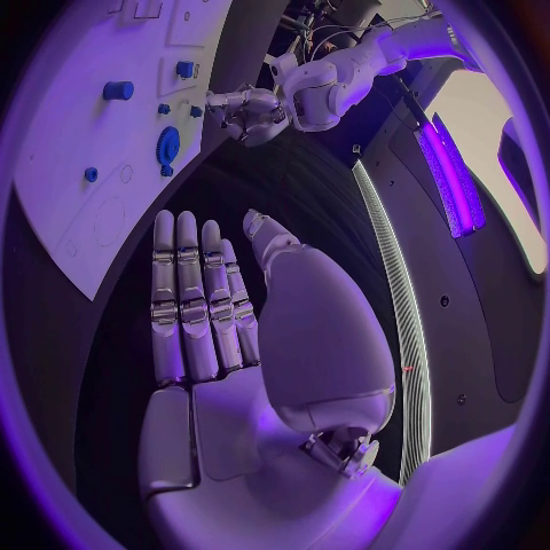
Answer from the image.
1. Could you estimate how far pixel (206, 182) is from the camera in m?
Approximately 0.68 meters.
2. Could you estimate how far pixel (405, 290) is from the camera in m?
Approximately 1.08 meters.
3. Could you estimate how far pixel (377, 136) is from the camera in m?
Approximately 2.35 meters.
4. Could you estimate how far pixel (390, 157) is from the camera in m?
Approximately 1.85 meters.
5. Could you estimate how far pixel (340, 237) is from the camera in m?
Approximately 1.11 meters.
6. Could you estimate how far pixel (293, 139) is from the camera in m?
Approximately 1.83 meters.
